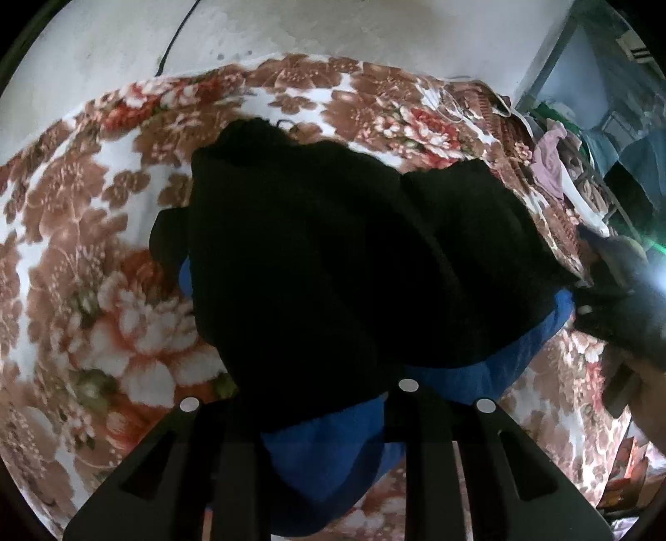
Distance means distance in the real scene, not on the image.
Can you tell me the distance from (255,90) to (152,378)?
502 mm

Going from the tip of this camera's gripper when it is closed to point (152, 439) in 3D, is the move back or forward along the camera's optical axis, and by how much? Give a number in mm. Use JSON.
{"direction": "back", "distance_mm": 81}

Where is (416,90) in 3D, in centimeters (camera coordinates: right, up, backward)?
(20.6, 48.6, -52.6)

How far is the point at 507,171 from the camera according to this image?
577 millimetres

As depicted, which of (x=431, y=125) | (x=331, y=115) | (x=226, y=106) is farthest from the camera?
(x=431, y=125)

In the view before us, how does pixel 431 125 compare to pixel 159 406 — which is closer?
pixel 159 406

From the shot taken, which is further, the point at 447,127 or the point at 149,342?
the point at 447,127

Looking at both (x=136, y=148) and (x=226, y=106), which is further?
(x=226, y=106)

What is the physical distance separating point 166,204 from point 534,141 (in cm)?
114.7

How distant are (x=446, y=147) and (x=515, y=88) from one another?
77.1 cm

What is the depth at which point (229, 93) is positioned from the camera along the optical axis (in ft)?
1.21

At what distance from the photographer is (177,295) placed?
0.21 meters

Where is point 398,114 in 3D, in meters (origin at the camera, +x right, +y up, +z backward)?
(0.137, 0.360, -0.486)

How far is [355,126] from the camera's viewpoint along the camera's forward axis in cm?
43.1

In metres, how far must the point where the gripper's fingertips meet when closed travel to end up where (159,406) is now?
0.17

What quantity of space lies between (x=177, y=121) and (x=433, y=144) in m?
0.52

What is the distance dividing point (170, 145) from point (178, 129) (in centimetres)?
4.0

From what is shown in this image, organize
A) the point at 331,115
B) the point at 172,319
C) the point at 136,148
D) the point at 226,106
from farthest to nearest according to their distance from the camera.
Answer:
the point at 331,115 → the point at 226,106 → the point at 136,148 → the point at 172,319

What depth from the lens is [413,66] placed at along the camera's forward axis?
547 millimetres

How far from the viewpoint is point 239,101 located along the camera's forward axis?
1.224ft

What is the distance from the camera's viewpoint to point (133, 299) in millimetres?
190

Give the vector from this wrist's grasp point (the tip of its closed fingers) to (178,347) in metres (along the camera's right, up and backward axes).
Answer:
(-0.137, -0.028, -0.054)

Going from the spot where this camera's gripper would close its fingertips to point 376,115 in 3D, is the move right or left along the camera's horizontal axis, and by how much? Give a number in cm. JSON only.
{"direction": "right", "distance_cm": 8.2}

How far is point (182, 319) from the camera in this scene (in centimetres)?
19.7

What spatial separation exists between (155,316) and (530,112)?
57.10 inches

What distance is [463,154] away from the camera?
1.722 ft

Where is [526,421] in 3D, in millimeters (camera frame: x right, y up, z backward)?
(238, -185, -219)
